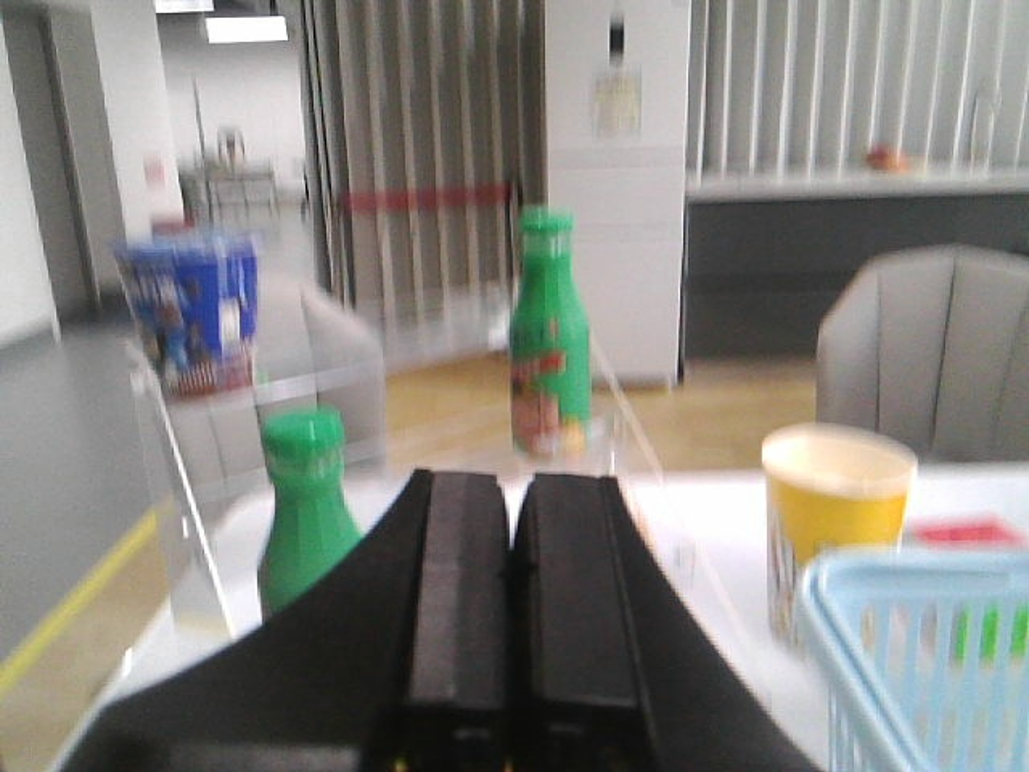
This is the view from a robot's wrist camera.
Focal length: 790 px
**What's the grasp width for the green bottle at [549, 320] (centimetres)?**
Looks like 6.0 centimetres.

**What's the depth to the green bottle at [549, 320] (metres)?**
Roughly 0.595 metres.

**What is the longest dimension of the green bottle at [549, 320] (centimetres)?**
Best guess, 18.9 centimetres.

